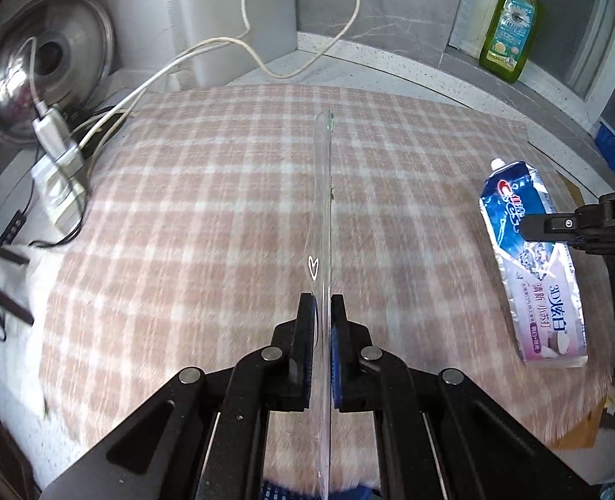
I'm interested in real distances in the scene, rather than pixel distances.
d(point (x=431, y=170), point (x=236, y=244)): 8.6 inches
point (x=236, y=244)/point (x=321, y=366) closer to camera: Point (x=321, y=366)
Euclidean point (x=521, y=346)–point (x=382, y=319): 4.5 inches
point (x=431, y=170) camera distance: 10.3 inches
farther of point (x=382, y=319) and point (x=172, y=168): Point (x=172, y=168)
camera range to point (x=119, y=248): 7.7 inches
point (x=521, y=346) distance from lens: 5.5 inches
